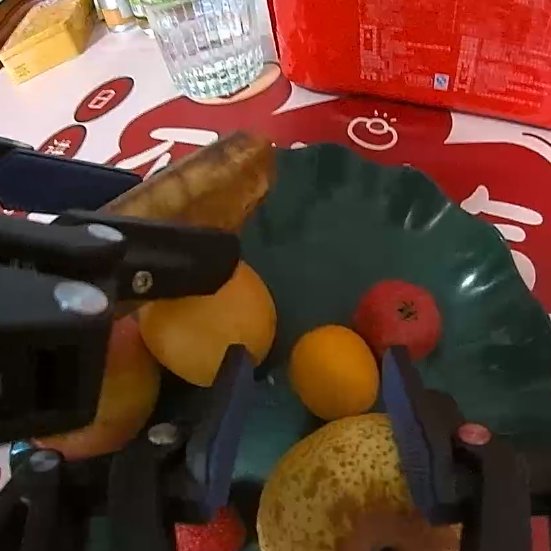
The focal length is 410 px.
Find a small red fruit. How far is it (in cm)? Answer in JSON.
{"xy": [400, 318], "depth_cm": 15.2}
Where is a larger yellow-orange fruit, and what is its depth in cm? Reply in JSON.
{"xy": [208, 331], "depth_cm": 13.6}
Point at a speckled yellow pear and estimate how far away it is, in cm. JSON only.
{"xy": [349, 519], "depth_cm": 8.7}
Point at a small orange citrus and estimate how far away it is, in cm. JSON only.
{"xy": [334, 372], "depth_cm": 14.0}
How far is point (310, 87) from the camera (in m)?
0.277
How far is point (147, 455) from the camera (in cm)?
6.9
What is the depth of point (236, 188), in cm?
13.9
